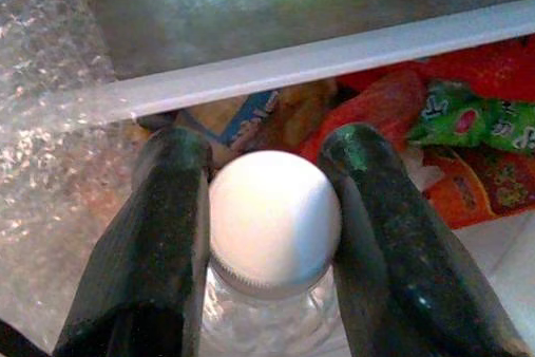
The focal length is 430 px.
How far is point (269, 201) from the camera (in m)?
0.08
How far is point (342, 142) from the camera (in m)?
0.09
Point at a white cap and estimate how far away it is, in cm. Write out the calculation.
Pixel: (275, 206)
Endpoints: (275, 151), (275, 297)
Apparent span = 297 - 151 = 146 px
Actual span: about 2.8 cm
Depth = focal length * actual span / apparent span = 430 * 2.8 / 146 = 8.2 cm
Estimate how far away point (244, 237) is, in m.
0.08
